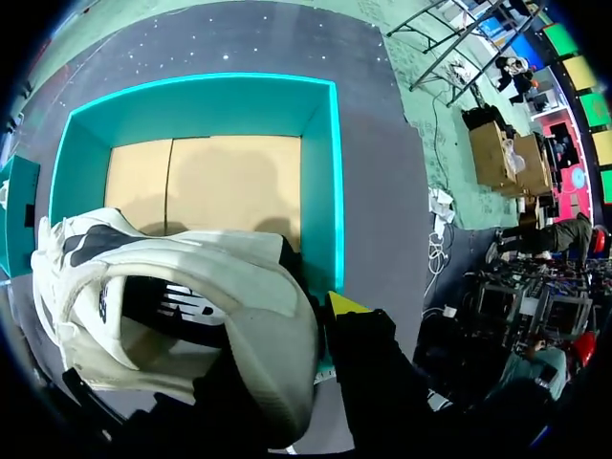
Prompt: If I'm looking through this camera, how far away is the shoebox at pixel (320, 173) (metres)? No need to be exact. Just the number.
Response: 0.21

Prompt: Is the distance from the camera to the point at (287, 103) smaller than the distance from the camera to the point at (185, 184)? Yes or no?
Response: Yes

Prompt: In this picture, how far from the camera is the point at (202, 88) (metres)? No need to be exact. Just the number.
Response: 0.16

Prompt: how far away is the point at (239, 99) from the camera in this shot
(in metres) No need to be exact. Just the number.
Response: 0.19

